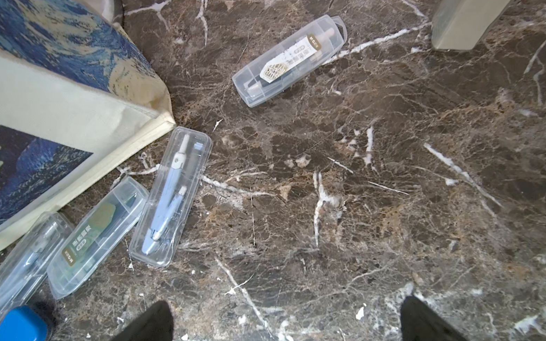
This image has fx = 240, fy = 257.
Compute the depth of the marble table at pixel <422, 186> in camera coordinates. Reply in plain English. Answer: 22.3 cm, roughly.
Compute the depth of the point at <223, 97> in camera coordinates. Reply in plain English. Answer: 28.8 cm, roughly.
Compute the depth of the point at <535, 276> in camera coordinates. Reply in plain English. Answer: 18.9 cm, roughly.
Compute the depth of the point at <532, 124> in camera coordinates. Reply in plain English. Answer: 21.5 cm, roughly.
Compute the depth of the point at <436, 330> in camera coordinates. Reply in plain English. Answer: 6.9 cm, roughly.
